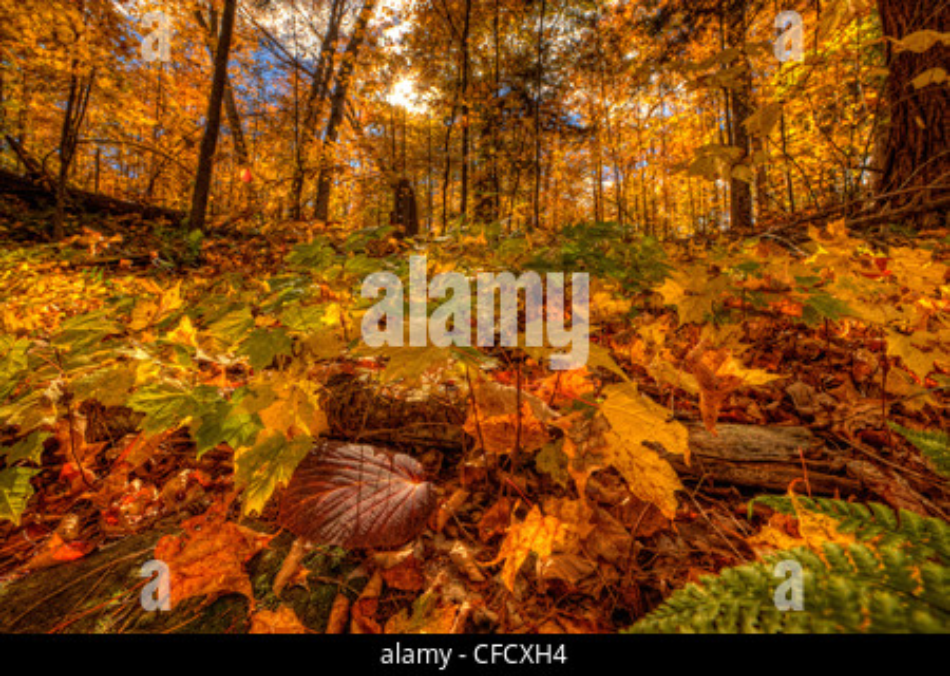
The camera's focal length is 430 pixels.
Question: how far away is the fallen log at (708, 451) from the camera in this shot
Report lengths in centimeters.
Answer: around 60.5 centimeters

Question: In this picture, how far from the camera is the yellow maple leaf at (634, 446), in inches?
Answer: around 18.4 inches

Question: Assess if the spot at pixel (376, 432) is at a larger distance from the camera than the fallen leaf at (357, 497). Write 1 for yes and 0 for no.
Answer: 1

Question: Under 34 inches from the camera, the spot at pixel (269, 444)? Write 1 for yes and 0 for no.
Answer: 1

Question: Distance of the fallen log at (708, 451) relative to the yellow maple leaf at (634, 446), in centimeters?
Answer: around 21.2 centimeters

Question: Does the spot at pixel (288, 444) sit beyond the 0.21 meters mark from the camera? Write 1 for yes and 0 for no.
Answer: 1

